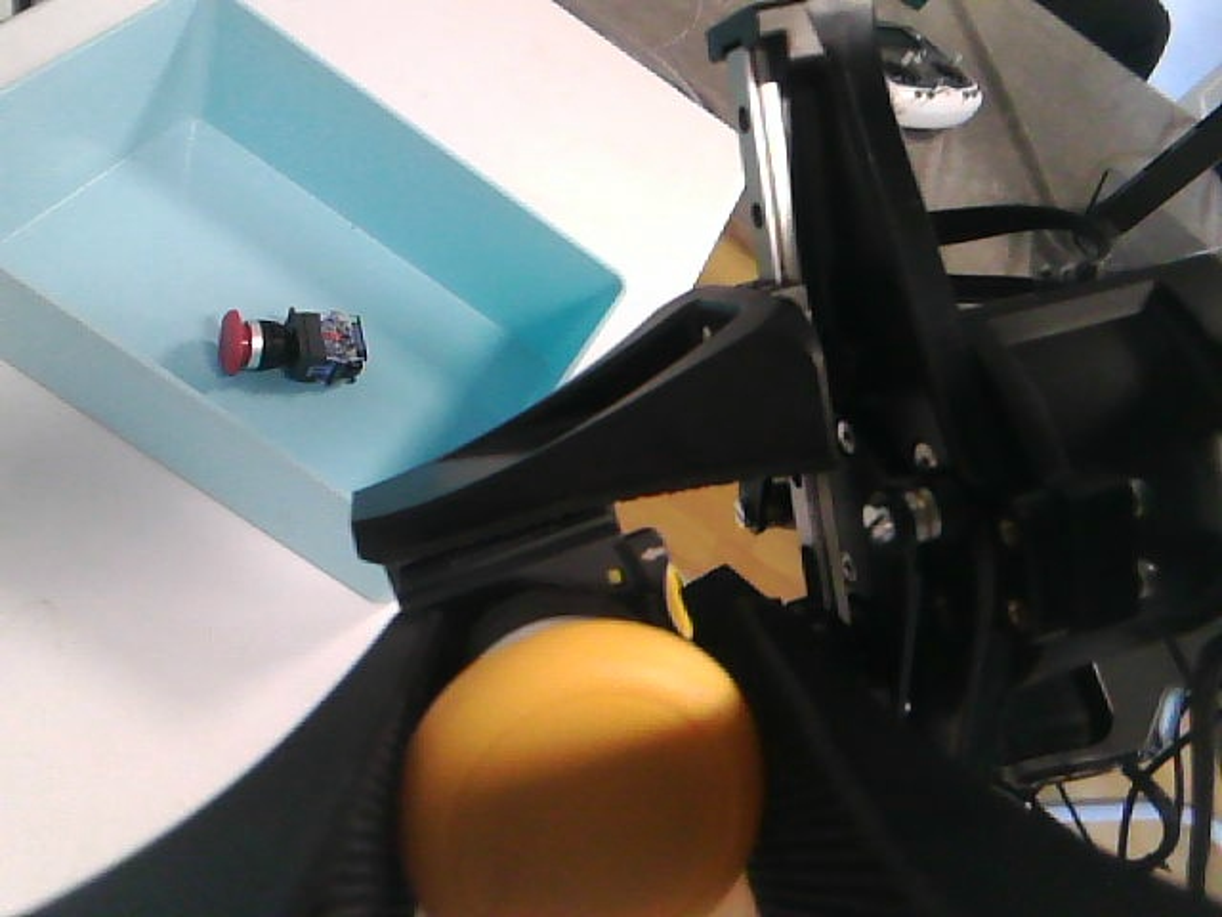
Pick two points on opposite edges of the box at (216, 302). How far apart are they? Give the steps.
True size ≈ 24.8 cm
Edges: (115, 430), (377, 101)
Size in the image = √((377 − 115)² + (430 − 101)²) = 421 px
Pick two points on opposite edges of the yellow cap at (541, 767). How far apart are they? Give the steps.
True size ≈ 3.5 cm
Edges: (407, 767), (758, 767)
Size in the image = 758 − 407 = 351 px
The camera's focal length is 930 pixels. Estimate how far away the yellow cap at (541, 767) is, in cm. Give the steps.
Distance = focal length × true size ÷ size in the image = 930 × 3.5 ÷ 351 = 9.3 cm
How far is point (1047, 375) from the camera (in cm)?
15.1
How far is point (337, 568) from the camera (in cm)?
50.8
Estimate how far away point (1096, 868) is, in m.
0.068
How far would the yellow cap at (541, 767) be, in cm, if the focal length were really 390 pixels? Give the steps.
Distance = focal length × true size ÷ size in the image = 390 × 3.5 ÷ 351 = 3.9 cm
